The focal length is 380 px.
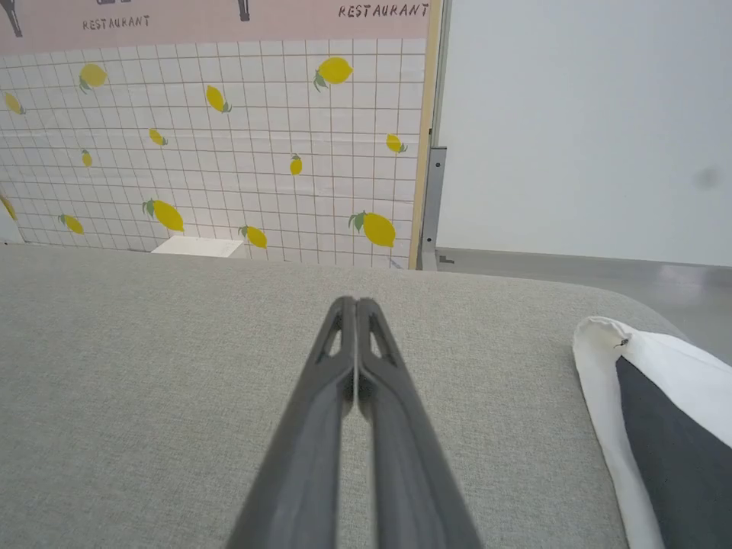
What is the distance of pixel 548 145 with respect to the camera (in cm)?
91.2

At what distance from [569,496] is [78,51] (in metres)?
1.134

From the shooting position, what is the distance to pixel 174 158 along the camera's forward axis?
877mm

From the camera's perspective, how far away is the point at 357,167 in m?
0.828

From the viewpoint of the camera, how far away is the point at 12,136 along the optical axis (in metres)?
0.902

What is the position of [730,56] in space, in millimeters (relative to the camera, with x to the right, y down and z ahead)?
(752, -450, 776)

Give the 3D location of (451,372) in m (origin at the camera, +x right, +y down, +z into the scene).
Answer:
(0.068, 0.078, 0.304)

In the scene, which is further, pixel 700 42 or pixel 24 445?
pixel 700 42

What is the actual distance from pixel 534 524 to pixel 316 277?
0.286 meters

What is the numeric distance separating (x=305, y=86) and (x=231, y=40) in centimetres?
17.4

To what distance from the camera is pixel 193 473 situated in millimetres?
218

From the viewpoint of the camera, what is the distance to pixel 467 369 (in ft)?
1.013

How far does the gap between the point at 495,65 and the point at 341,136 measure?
0.379 m

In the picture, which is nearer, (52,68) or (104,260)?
(104,260)

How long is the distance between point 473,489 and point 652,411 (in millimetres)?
128

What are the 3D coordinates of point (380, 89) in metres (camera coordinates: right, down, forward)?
(0.028, -0.368, 0.745)

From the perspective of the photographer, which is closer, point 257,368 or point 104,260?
point 257,368

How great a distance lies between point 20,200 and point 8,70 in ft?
1.204

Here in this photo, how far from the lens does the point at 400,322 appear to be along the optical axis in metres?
0.356

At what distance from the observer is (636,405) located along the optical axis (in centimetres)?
25.5

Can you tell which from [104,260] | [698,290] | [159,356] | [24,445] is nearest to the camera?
[24,445]

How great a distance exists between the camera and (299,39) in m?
0.718

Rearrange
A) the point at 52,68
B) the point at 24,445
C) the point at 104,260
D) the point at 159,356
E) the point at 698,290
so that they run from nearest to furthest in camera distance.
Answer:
the point at 24,445 → the point at 159,356 → the point at 104,260 → the point at 52,68 → the point at 698,290
